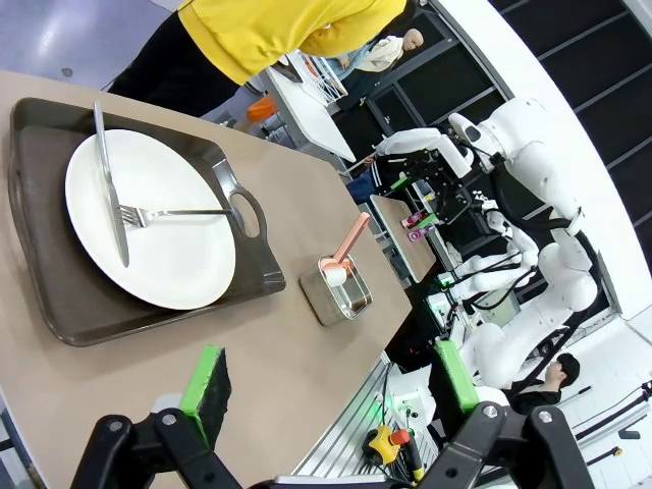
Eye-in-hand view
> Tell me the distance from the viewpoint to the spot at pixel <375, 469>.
Close to 79.8cm.
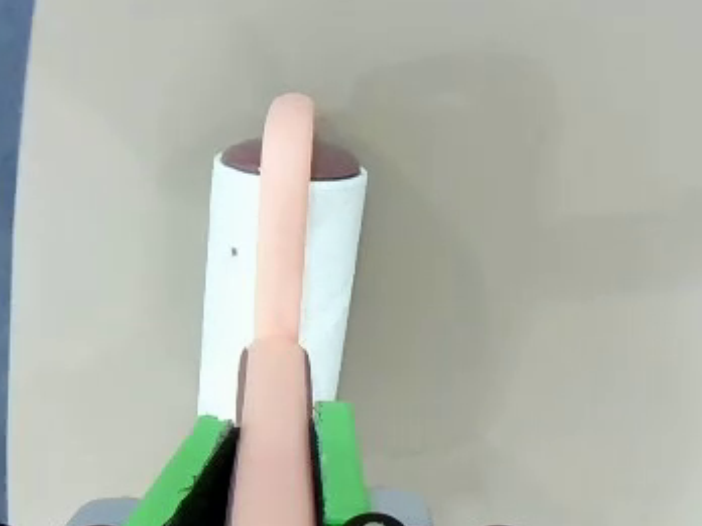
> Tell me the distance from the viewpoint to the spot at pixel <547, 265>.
Close to 22.7cm.
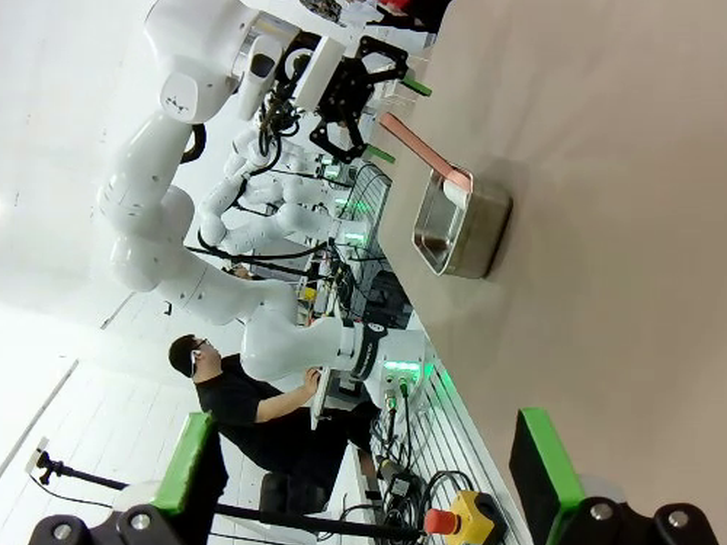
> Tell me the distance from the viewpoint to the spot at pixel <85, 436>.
Close to 308.5cm.
